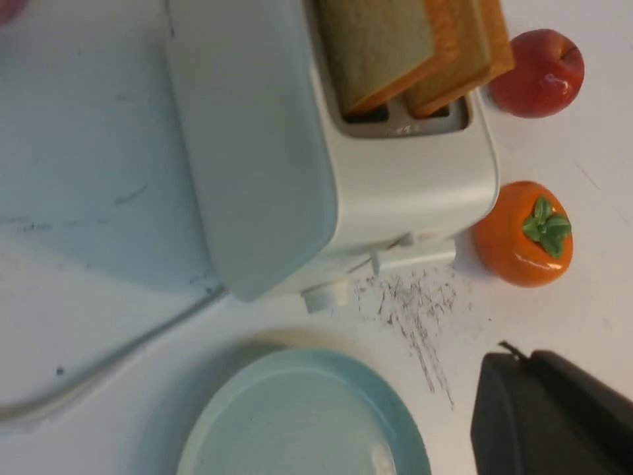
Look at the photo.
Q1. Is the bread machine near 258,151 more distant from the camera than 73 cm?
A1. No.

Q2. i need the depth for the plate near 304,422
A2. 42 cm.

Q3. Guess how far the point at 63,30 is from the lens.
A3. 39 cm.

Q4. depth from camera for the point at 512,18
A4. 62 cm.

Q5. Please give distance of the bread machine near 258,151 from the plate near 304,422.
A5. 20 cm.

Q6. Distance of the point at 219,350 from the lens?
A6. 39 cm.

